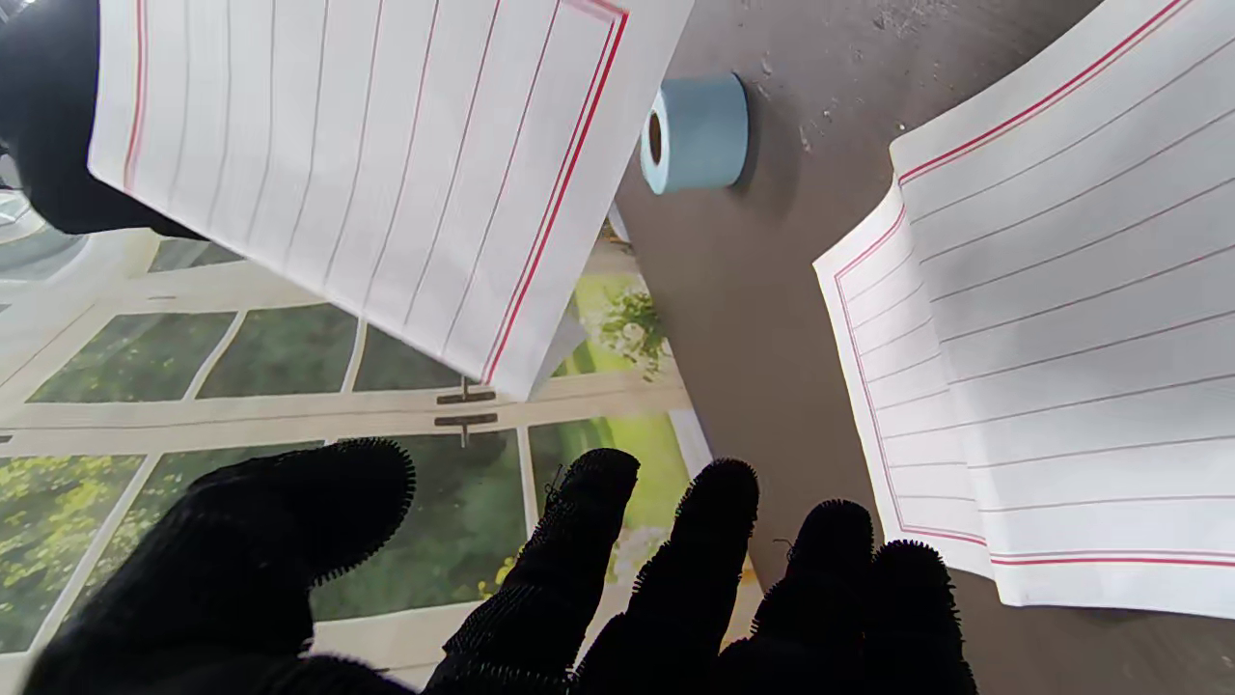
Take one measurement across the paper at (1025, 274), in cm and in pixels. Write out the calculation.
Physical size: about 19.3 cm
Edge pixels: (1025, 66), (1025, 603)
Apparent size = 603 - 66 = 537 px
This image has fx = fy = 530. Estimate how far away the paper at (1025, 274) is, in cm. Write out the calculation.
Depth = focal length * physical size / apparent size = 530 * 19.3 / 537 = 19.0 cm
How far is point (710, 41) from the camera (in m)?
0.439
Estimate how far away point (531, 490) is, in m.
0.536
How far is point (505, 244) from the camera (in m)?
0.174
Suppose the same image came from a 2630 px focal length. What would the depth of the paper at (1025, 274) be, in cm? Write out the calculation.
Depth = focal length * physical size / apparent size = 2630 * 19.3 / 537 = 94.5 cm
